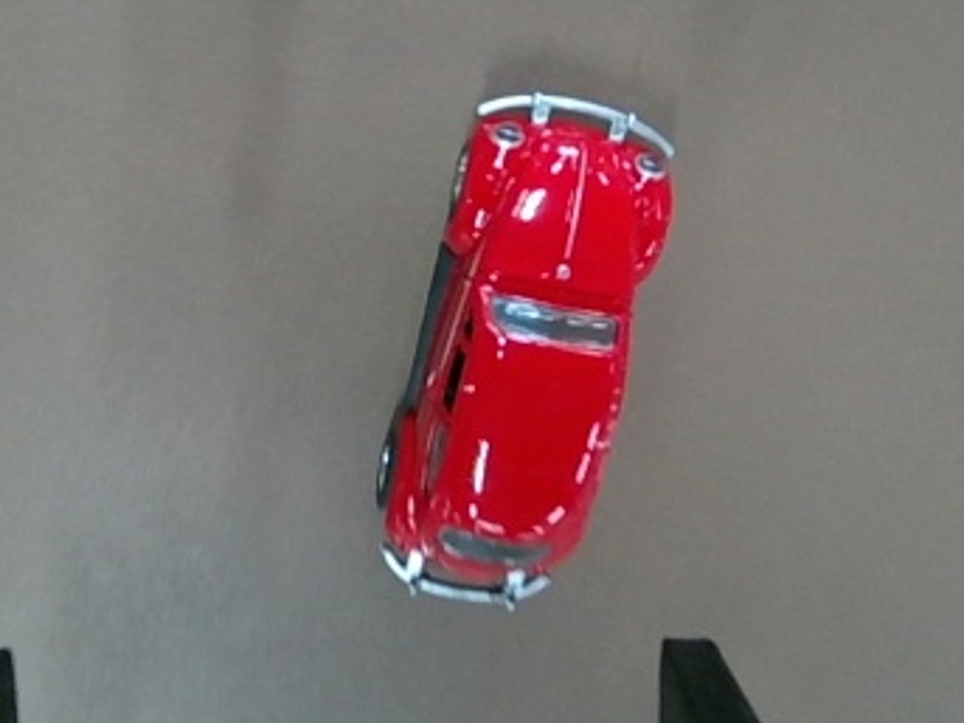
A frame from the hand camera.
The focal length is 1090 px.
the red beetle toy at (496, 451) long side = 118 millimetres
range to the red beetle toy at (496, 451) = 223 millimetres
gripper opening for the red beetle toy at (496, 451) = 46 millimetres
